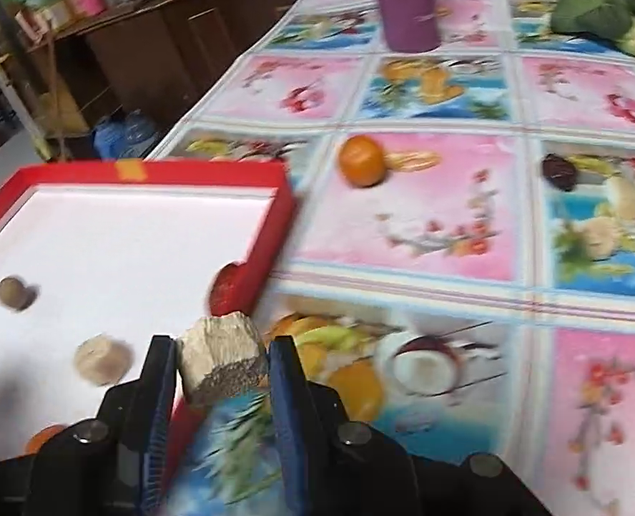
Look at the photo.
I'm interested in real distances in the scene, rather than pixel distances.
**Any idea how far pixel x=11, y=408 is from pixel x=32, y=98? Round it. Say it as you would aloud.**
eighty-six inches

**Any idea how far pixel x=540, y=7 is from pixel x=280, y=86? Round it. Say it as you would aloud.**
thirteen inches

**Any idea how far pixel x=21, y=183 is from pixel x=100, y=192? Round it. Say it as you would aloud.**
four inches

**How far does the camera sit from pixel x=100, y=192? Round it. Say it as you would aloud.**
twelve inches

**Checking: how far is pixel x=540, y=7 from my camera right now? Round it. Say it as you would aloud.**
sixteen inches

